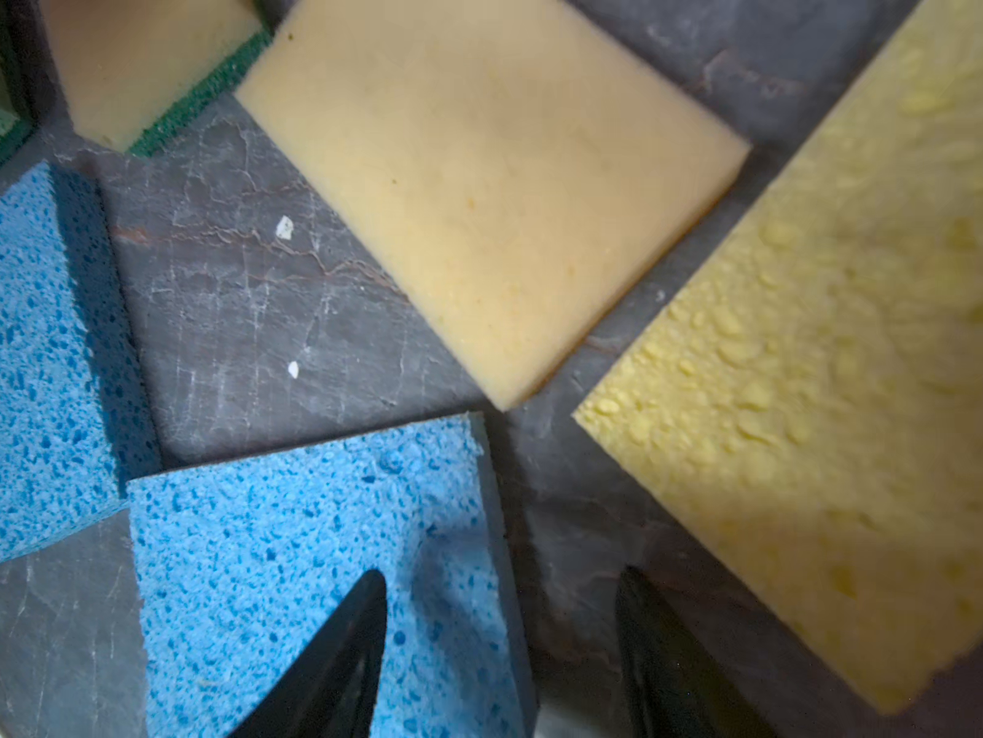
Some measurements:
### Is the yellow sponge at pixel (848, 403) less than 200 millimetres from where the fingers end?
Yes.

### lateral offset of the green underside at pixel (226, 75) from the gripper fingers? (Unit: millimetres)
Close to 90 millimetres left.

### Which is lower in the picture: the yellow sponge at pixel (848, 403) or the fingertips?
In the picture, the fingertips appear lower than the yellow sponge at pixel (848, 403).

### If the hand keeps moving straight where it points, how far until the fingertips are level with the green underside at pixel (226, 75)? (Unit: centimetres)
Close to 10.7 centimetres.

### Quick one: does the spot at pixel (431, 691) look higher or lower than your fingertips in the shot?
The spot at pixel (431, 691) is lower in the shot.

